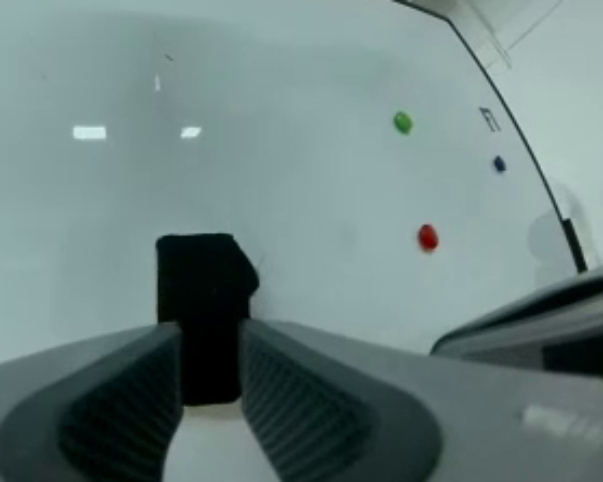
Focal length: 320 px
In this picture, how far from the camera is point (377,5)?
Answer: 57 centimetres
Depth of point (202,37) from the viewer?
Answer: 31 centimetres
am i right that point (474,219) is further from camera than point (68,219)
Answer: yep
What's the 3D distance point (223,416) to point (31,195)?
Answer: 21 centimetres
